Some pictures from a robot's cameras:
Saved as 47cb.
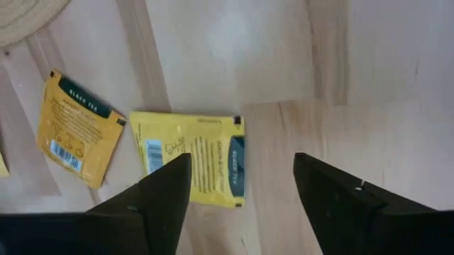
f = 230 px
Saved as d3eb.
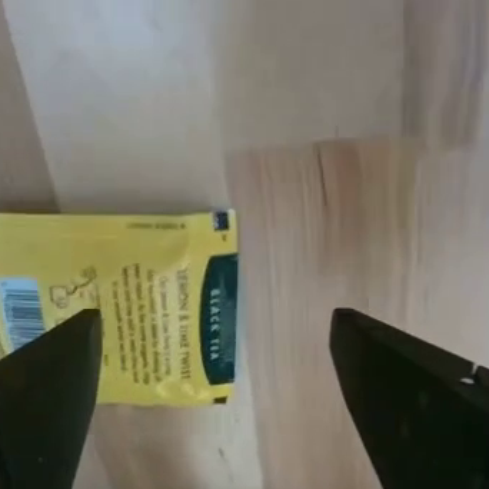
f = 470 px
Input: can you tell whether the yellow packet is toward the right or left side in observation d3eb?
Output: left
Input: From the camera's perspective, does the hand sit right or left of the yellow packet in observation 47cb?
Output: right
